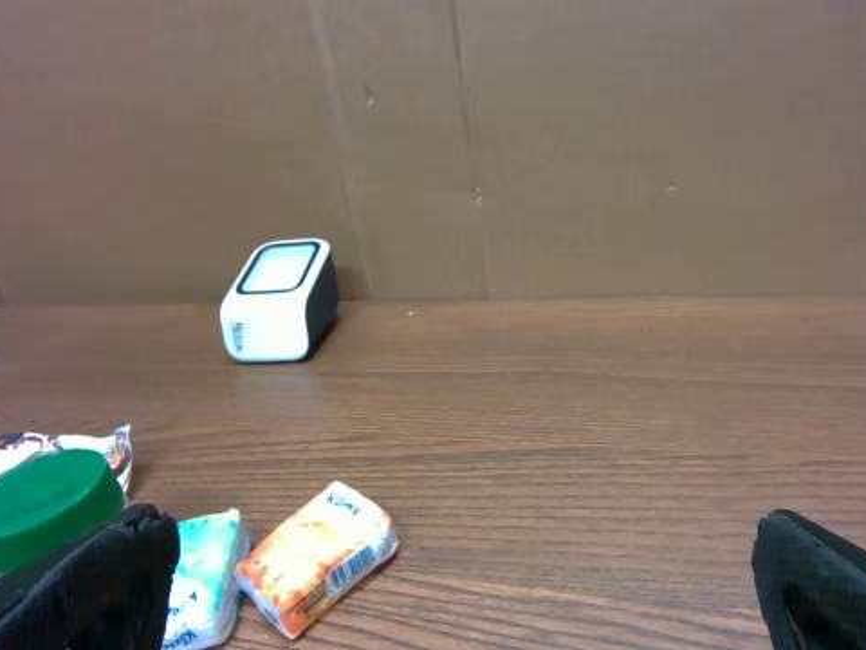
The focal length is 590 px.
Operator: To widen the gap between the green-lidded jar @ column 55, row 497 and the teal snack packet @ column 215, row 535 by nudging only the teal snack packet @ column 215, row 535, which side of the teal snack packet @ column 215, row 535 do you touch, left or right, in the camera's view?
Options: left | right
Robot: left
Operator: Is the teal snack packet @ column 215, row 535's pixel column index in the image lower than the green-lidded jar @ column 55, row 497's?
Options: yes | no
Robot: no
